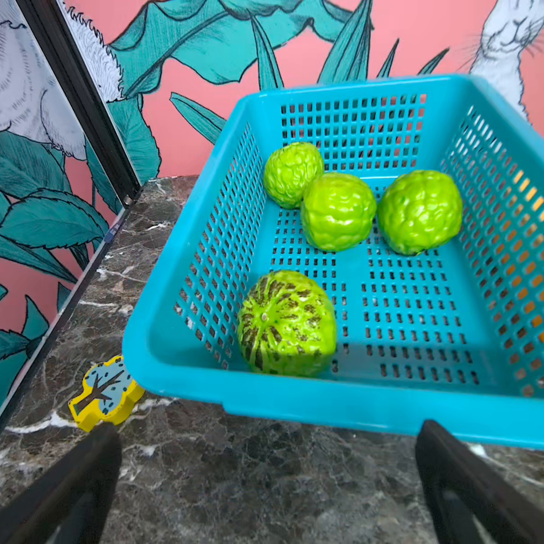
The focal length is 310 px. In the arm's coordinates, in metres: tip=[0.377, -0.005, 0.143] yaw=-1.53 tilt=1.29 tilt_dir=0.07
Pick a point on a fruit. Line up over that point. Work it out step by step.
Fruit: at (287, 323)
Going straight down, the gripper lands at: (290, 519)
Gap right in the picture ≈ 0.007 m
Gap up in the picture ≈ 0.081 m
Picture right, in the arm's axes = (cos(yaw), sin(yaw)) = (cos(-1.53), sin(-1.53)) = (0.041, -0.999)
Picture up, in the arm's axes = (-sin(yaw), cos(yaw)) = (0.999, 0.041)
Move = gap right * picture right + gap up * picture up = 0.007 * (0.041, -0.999) + 0.081 * (0.999, 0.041) = (0.081, -0.004) m
Target = tip + move = (0.377, -0.005) + (0.081, -0.004) = (0.458, -0.009) m
Length of the move = sqrt(0.081^2 + (-0.004)^2) = 0.081 m
Lined up already (within 0.02 m)? 0.081 >= 0.02, so no
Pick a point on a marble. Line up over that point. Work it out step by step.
Marble: at (220, 477)
Going straight down, the gripper lands at: (290, 519)
Gap right in the picture ≈ -0.045 m
Gap up in the picture ≈ 0.022 m
Picture right, in the arm's axes = (cos(yaw), sin(yaw)) = (cos(-1.53), sin(-1.53)) = (0.041, -0.999)
Picture up, in the arm's axes = (-sin(yaw), cos(yaw)) = (0.999, 0.041)
Move = gap right * picture right + gap up * picture up = -0.045 * (0.041, -0.999) + 0.022 * (0.999, 0.041) = (0.020, 0.046) m
Target = tip + move = (0.377, -0.005) + (0.020, 0.046) = (0.397, 0.041) m
Length of the move = sqrt(0.020^2 + 0.046^2) = 0.050 m
Lined up already (within 0.02 m)? 0.050 >= 0.02, so no
